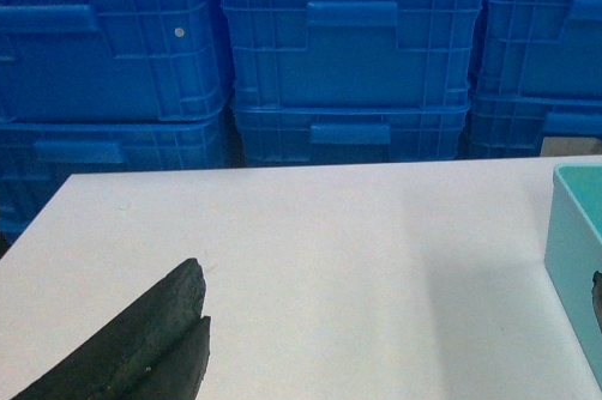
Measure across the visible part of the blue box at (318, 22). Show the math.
Physical size ≈ 28.8 cm
Endpoints: (229, 23), (475, 21)
Size in pixels = √((475 − 229)² + (23 − 21)²) = 246 px
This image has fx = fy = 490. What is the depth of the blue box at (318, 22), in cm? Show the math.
Distance = focal length × physical size ÷ size in pixels = 490 × 28.8 ÷ 246 = 57.4 cm
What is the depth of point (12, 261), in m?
0.454
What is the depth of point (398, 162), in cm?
66.3
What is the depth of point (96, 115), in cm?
57.2
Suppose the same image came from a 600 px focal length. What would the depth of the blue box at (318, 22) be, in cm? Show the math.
Distance = focal length × physical size ÷ size in pixels = 600 × 28.8 ÷ 246 = 70.2 cm
